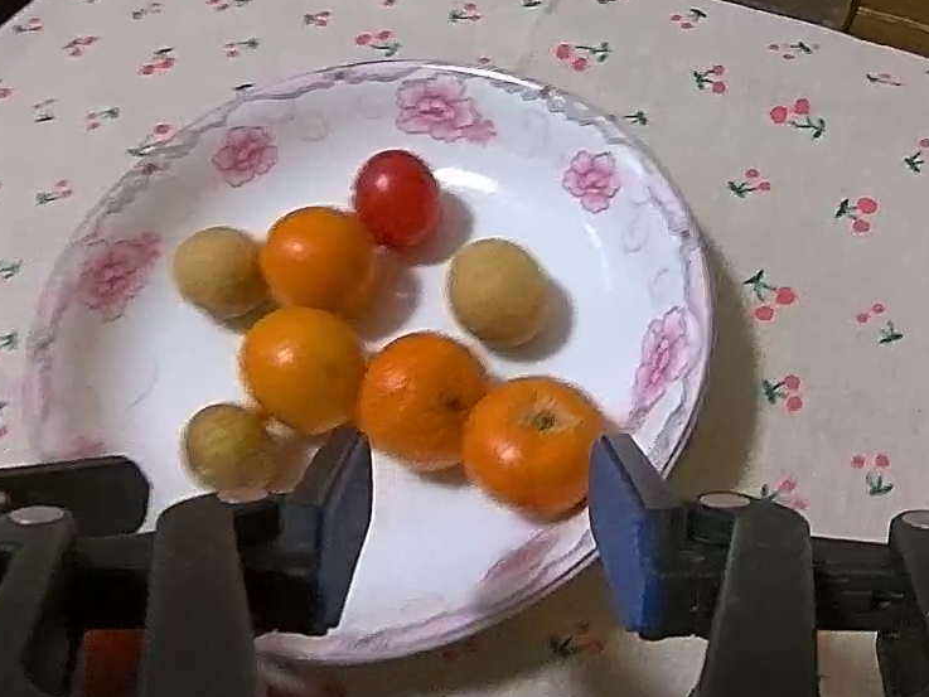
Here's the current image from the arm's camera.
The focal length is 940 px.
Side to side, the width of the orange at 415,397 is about 0.03 metres.
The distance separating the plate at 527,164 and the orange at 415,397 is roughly 0.09 metres.
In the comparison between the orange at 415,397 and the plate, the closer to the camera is the orange.
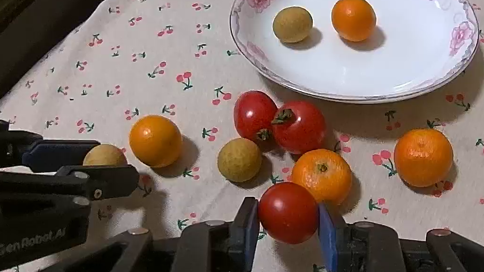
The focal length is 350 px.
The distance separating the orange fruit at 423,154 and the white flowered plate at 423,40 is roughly 0.11 metres.
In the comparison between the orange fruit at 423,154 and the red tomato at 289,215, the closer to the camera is the red tomato.
